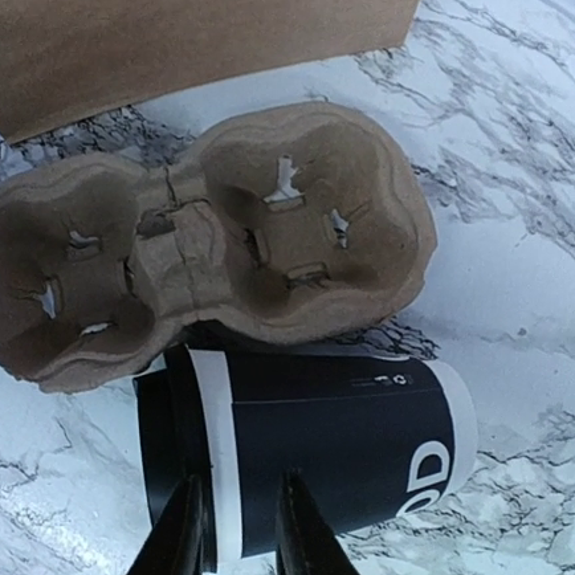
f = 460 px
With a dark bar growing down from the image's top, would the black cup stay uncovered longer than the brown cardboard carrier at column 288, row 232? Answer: yes
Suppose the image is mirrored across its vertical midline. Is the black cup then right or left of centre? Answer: left
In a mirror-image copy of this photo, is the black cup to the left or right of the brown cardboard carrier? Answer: left
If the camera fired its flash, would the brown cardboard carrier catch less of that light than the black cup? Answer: yes
